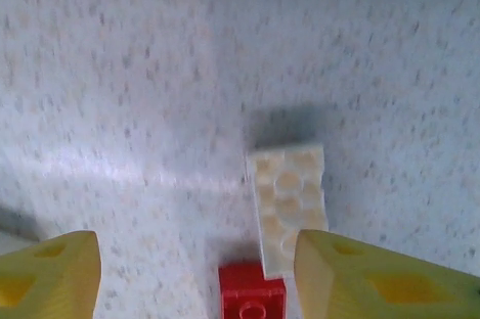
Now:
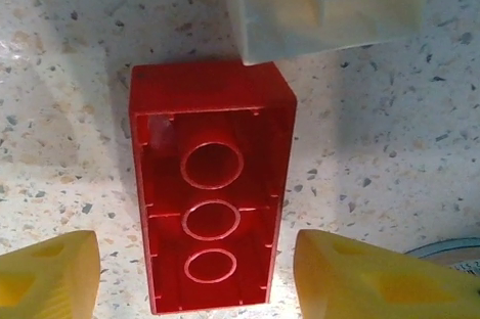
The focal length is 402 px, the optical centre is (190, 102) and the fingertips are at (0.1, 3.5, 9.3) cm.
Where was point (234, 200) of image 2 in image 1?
out of view
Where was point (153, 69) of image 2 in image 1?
[227, 268]
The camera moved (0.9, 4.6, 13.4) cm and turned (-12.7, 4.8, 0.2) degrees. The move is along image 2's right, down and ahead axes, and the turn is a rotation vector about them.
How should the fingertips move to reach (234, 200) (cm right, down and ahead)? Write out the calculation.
Same point in image 1: out of view, so can't triangulate
Depth by eye ≈ 9.0 cm
Right of the camera = (x − centre x) × depth / focal length = (234 − 190) × 9.0 / 402 = 1.0 cm
Down from the camera = (y − centre y) × depth / focal length = (200 − 102) × 9.0 / 402 = 2.2 cm
Offset = (right, down, depth) − fingertips = (1.0, 2.2, 9.0) − (0.1, 3.5, 9.3) = (0.9, -1.3, -0.3) cm
Would the fingertips close on that exact spot? maybe
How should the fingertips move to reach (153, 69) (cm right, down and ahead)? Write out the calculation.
Same point in image 1: (227, 268)
Lens distortion: small
With the camera's turn undone = (227, 268) rotated by (12.7, -4.8, -0.2) degrees = (192, 170)
Disparity in y = 170 − 69 = 101 px
Pixels from centre = 170 − 102 = 68 px
Depth = (focal length × move down − pixels from centre × move ahead) / disparity = (402 × 4.6 − 68 × 13.4) / 101 = (1849.2 − 911.2) / 101 = 938 / 101 = 9.3 cm
Right of the camera = (x − centre x) × depth / focal length = (153 − 190) × 9.3 / 402 = -0.9 cm
Down from the camera = (y − centre y) × depth / focal length = (69 − 102) × 9.3 / 402 = -0.8 cm
Offset = (right, down, depth) − fingertips = (-0.9, -0.8, 9.3) − (0.1, 3.5, 9.3) = (-1.0, -4.3, 0.0) cm
Would the fingertips close on that exact spot? no
